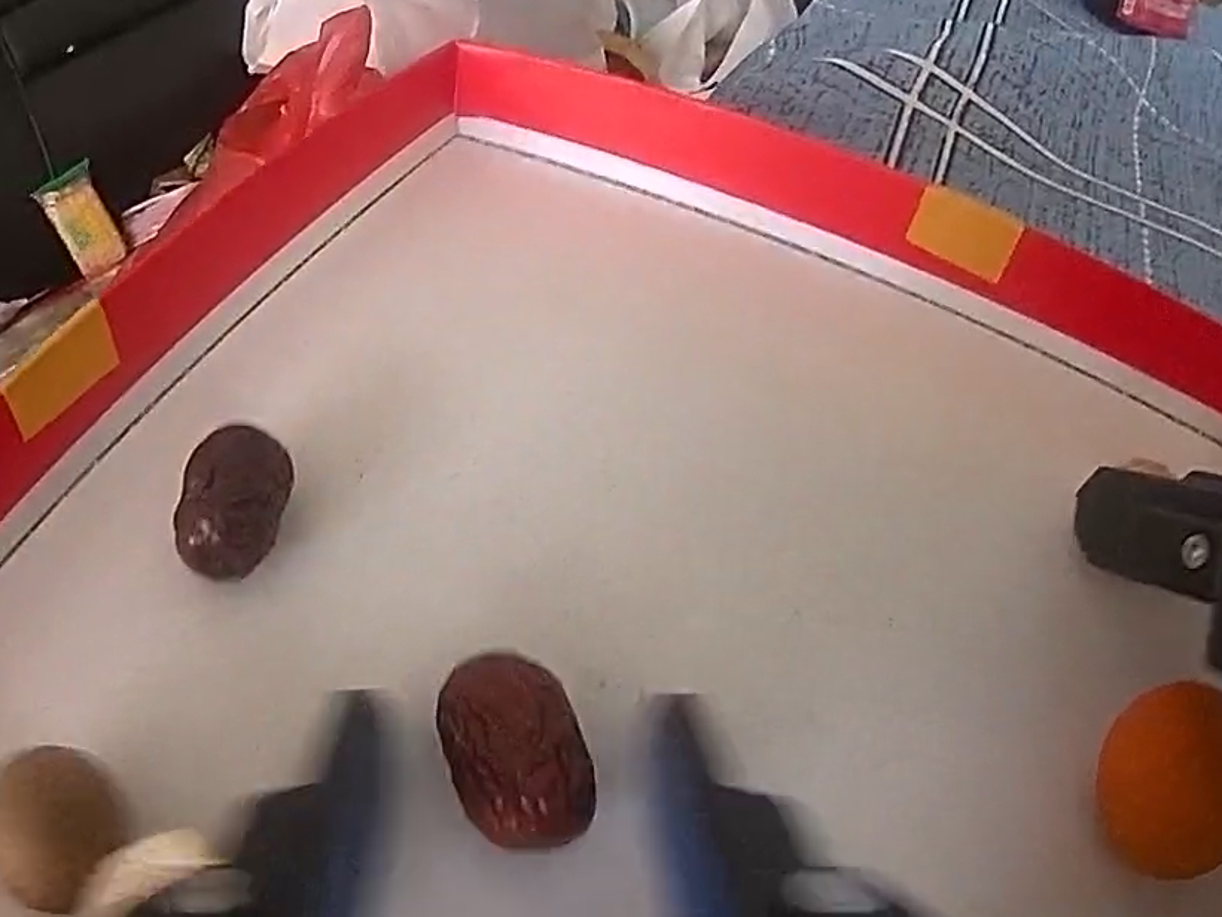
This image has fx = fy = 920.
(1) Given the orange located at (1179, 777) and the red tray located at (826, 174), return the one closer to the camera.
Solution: orange
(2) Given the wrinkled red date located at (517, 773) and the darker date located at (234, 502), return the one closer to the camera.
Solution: wrinkled red date
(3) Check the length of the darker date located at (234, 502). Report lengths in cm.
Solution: 2.5
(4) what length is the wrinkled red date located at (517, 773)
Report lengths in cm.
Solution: 2.7
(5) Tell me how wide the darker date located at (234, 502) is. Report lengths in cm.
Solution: 1.7
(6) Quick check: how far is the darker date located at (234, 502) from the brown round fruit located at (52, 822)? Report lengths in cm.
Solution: 5.8
